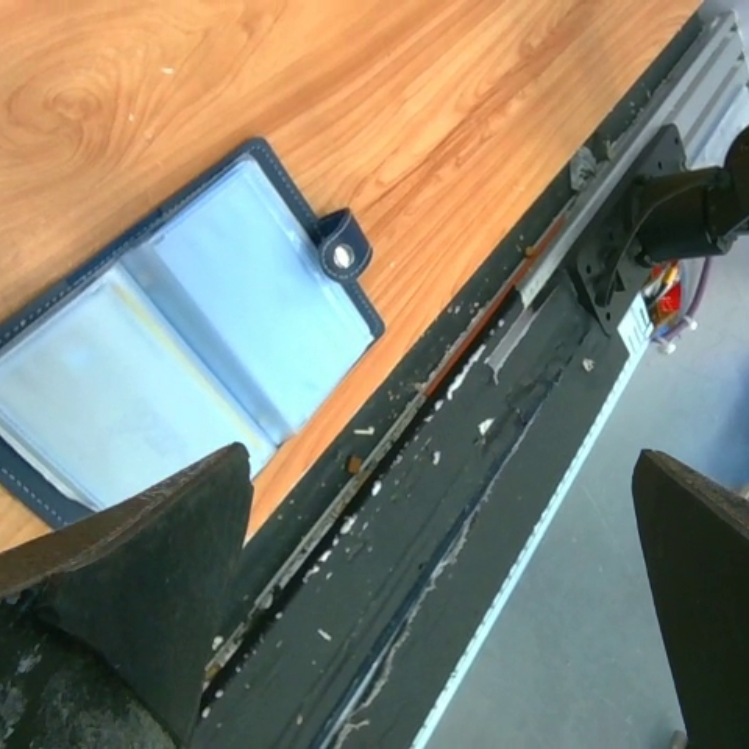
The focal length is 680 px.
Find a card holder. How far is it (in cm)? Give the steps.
Pixel: (180, 354)
Edge pixels: (6, 487), (360, 226)
Span in the image = √((360 - 6)² + (487 - 226)²) = 440 px
Actual span ≈ 16.4 cm
Distance from the camera = focal length · actual span / span in the image = 680 · 16.4 / 440 = 25.3 cm
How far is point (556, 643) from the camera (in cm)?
44.6
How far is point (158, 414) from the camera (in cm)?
24.3
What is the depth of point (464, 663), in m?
0.378
